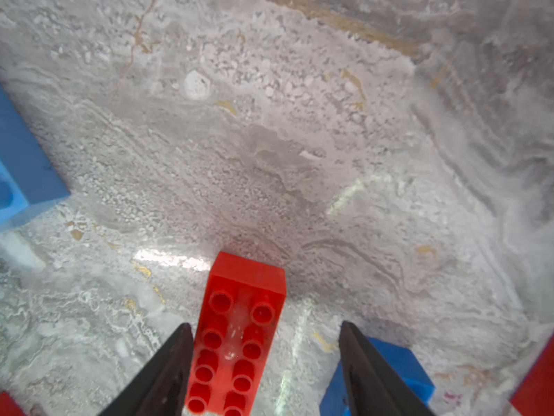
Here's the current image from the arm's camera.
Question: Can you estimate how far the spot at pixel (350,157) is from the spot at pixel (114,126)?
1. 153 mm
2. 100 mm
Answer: 2.

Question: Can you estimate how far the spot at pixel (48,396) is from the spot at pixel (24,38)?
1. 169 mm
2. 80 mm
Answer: 1.

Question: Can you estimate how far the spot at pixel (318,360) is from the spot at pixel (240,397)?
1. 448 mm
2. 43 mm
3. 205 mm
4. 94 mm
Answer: 2.

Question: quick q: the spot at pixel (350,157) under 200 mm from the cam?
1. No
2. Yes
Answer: 2.

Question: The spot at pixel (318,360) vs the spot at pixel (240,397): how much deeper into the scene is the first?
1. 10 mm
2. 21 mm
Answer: 2.

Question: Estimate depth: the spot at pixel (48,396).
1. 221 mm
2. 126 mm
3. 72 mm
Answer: 2.

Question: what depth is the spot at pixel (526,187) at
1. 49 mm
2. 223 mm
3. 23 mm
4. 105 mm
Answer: 4.

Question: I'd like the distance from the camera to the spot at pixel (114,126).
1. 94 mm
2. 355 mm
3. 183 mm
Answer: 1.

